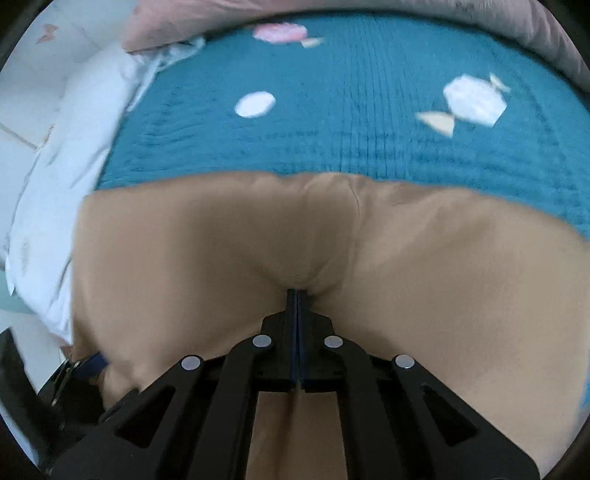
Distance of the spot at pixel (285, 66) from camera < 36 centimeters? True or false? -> true
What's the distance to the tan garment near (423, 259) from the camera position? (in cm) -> around 10.8 centimeters
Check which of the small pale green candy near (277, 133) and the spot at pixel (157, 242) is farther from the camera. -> I can't see the small pale green candy here.
